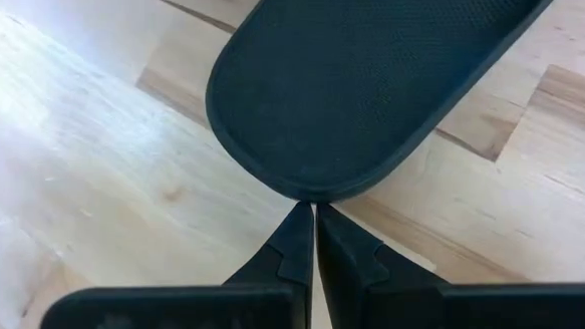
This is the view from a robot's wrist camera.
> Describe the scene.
A dark, rounded, textured object that looks like the sole of a slide sandal lies on a light wooden floor. The black fingers of a gripper reach in from the bottom edge, and bright light reflects off the floor on the left.
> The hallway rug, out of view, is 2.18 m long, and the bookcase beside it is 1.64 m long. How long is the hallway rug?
The hallway rug is 2.18 m long.
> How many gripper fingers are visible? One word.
Two
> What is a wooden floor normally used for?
Walking and standing on
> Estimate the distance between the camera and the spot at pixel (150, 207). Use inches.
Around 5.9 in
